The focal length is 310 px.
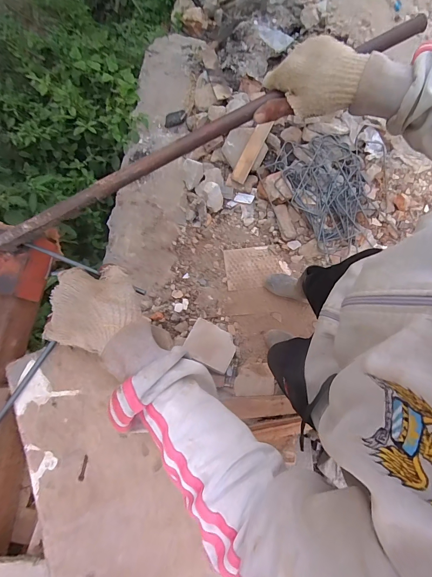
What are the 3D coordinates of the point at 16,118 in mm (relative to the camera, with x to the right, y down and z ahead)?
(-980, -858, 1691)

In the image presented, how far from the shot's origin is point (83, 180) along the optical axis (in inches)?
70.90

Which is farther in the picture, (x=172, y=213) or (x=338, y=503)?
(x=172, y=213)

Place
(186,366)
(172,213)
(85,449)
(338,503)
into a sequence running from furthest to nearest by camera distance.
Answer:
(172,213) > (85,449) > (186,366) > (338,503)

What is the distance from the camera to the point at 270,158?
148.8 centimetres

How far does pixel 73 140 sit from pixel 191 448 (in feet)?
6.552

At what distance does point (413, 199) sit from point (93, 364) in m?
1.549

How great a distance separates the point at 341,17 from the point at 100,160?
1.616 meters

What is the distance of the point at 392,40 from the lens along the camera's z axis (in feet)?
1.270

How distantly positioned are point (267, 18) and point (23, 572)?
2197 mm

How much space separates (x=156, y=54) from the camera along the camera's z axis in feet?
6.075

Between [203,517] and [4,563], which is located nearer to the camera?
[203,517]

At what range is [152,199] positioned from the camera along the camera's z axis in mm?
1538

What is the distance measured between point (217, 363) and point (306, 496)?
1.044m

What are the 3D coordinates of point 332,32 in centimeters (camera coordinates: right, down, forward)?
(67.0, -144.9, 165.7)

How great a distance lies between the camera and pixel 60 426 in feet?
1.330

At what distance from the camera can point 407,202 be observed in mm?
1366

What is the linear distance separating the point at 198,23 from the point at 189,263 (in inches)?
61.78

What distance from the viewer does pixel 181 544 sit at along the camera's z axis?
34.4cm

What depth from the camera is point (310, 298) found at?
3.005 ft

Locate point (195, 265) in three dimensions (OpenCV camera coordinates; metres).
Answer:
(-0.082, -0.110, 1.487)

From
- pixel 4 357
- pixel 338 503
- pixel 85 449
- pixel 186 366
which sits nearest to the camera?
pixel 338 503

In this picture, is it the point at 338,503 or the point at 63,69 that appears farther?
the point at 63,69
